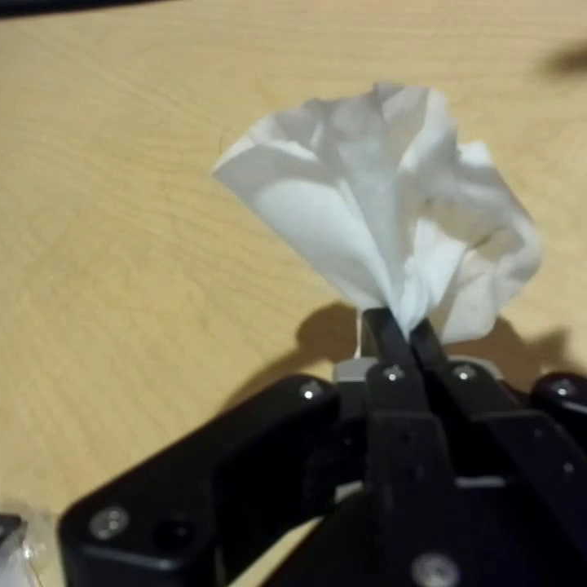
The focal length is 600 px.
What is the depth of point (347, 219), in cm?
15.4
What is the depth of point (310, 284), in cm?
25.9
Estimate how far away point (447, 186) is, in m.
0.157
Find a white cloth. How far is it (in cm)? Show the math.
Position in the image: (383, 198)
Edge pixels: (298, 108), (507, 300)
Size in the image = sqrt((507 - 298)^2 + (300 - 108)^2) = 284 px
Real size: about 7.6 cm
Depth = focal length * real size / size in the image = 600 * 7.6 / 284 = 16.1 cm
